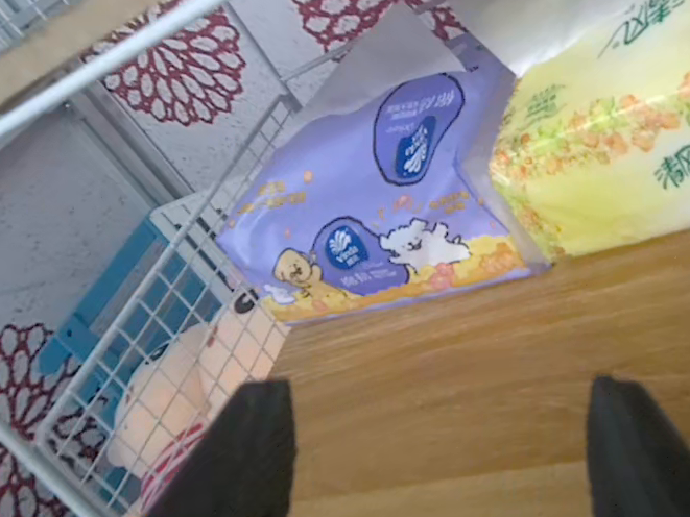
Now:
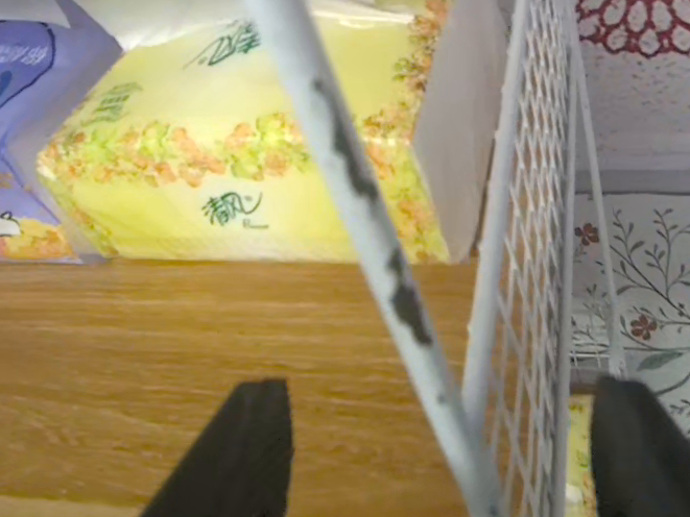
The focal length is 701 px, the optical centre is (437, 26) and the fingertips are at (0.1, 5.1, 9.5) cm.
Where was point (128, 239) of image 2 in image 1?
[577, 231]
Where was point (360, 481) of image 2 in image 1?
out of view
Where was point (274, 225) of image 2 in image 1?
out of view
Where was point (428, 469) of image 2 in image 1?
out of view
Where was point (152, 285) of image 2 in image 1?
[602, 275]
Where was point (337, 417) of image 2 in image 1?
out of view
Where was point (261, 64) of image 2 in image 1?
[683, 22]
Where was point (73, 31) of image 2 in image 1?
[470, 72]
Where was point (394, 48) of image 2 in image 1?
out of view
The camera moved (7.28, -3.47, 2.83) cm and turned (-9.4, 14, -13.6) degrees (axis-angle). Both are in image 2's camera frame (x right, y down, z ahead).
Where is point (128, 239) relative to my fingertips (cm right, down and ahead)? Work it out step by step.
Match in image 1: (577, 231)
Lens distortion: small
Corrected for the turn = (577, 231) rotated by (9.4, -14, 13.6) degrees = (367, 116)
Parallax in x = 367 - 128 = 239 px
Pixels from centre = 367 - 437 = -70 px
Depth = (focal length * move right - pixels from centre * move ahead) / parallax = (701 * 7.28 - (-70) * 2.83) / 239 = (5103.28 - (-198.1)) / 239 = 5301.38 / 239 = 22.2 cm
Right of the camera ≈ -9.8 cm
Down from the camera ≈ 6.3 cm
Offset = (right, down, depth) - fingertips = (-9.8, 6.3, 22.2) - (0.1, 5.1, 9.5) = (-9.9, 1.2, 12.7) cm
Would the fingertips close on that exact spot? no
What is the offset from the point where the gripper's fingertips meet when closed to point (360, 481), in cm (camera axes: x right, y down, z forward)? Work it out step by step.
Match in image 1: out of view, so can't triangulate
Depth by eye ≈ 16.1 cm
Right of the camera ≈ -1.8 cm
Down from the camera ≈ 9.8 cm
Offset = (right, down, depth) - fingertips = (-1.8, 9.8, 16.1) - (0.1, 5.1, 9.5) = (-1.9, 4.7, 6.6) cm
Would the fingertips close on that exact spot? no
